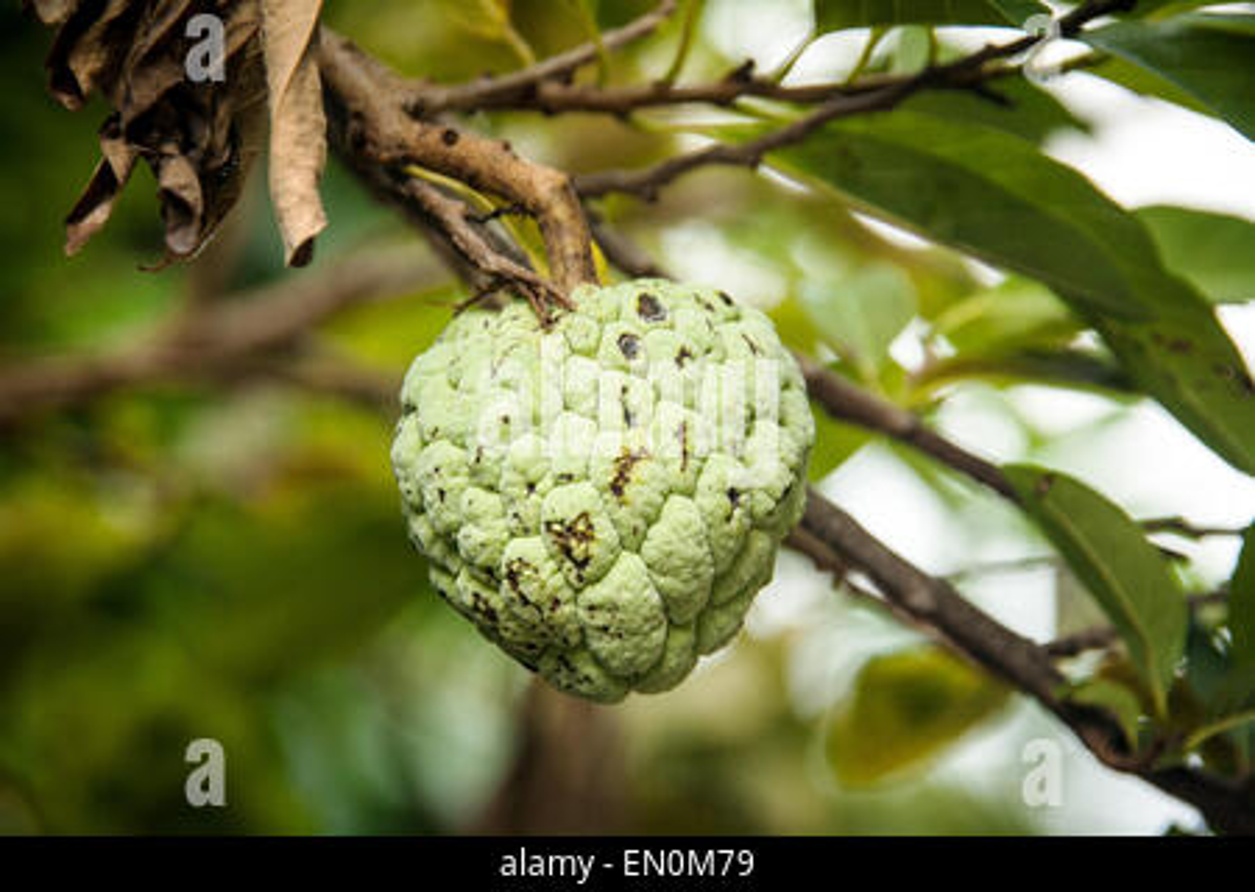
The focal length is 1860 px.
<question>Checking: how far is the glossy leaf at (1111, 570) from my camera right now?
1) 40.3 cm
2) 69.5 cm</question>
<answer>1) 40.3 cm</answer>
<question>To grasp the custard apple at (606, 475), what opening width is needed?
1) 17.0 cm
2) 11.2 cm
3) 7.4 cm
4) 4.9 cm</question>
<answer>3) 7.4 cm</answer>
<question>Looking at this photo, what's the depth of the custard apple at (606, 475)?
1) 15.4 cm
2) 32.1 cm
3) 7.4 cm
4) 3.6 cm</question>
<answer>2) 32.1 cm</answer>
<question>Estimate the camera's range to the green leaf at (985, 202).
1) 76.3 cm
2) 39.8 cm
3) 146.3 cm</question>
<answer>2) 39.8 cm</answer>
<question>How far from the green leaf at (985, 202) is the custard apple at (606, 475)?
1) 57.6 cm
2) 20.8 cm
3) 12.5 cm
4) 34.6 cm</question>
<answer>3) 12.5 cm</answer>
